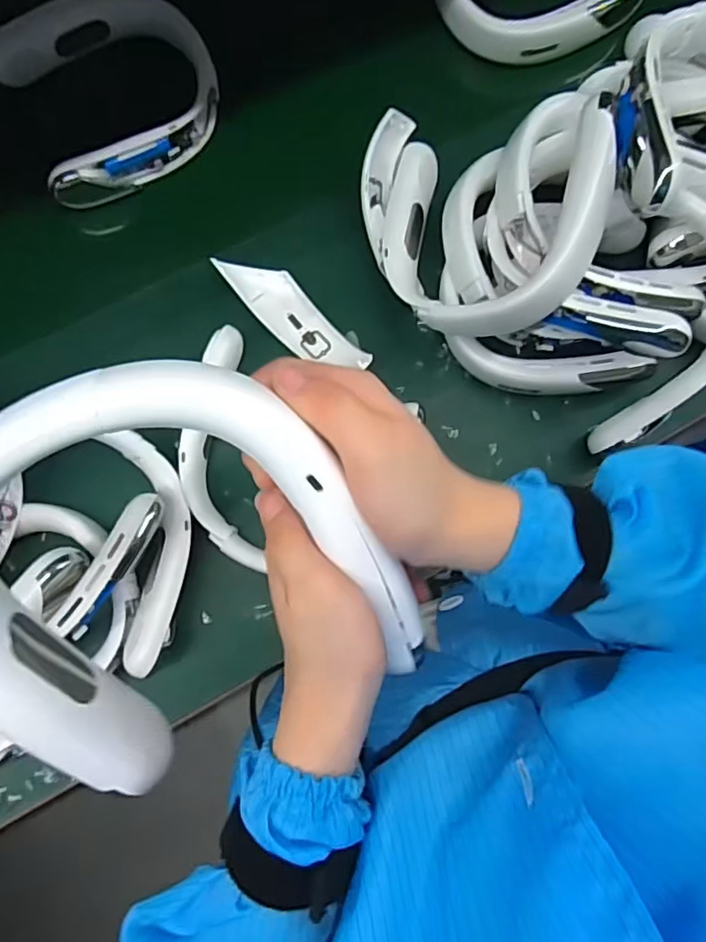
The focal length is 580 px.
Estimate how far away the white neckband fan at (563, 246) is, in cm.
53.5
